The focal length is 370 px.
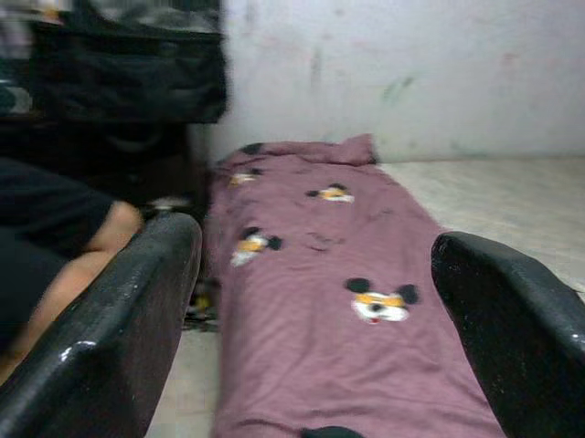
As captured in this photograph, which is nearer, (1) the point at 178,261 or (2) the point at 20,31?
(1) the point at 178,261

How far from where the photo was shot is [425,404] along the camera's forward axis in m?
0.485

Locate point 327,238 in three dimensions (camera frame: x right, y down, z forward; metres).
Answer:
(0.076, 0.041, 0.868)

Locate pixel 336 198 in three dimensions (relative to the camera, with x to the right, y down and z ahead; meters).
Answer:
(0.118, -0.063, 1.050)

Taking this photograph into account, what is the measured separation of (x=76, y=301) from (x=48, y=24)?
102.2 cm

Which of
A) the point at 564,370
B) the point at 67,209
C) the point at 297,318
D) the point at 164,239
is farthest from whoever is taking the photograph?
the point at 67,209

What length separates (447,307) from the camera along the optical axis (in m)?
0.096

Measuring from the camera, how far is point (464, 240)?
89 millimetres

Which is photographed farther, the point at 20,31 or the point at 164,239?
the point at 20,31

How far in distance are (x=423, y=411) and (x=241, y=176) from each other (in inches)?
34.57

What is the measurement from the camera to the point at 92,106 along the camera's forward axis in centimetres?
86.5

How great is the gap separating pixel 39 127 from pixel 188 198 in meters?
0.393

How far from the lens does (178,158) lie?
3.247 ft

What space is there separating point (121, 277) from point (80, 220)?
81.5 centimetres

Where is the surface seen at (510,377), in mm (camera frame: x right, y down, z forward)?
(40, 29, 70)

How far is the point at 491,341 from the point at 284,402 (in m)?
0.475

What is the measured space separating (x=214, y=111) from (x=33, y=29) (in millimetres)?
421

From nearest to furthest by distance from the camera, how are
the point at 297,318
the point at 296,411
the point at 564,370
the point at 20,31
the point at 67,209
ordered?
the point at 564,370 → the point at 296,411 → the point at 297,318 → the point at 67,209 → the point at 20,31

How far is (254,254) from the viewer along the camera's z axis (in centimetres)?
82.6

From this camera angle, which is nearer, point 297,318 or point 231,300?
point 297,318

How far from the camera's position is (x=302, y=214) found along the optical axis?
960 millimetres

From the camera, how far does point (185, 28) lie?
1.143 m

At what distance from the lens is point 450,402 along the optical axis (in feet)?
1.612
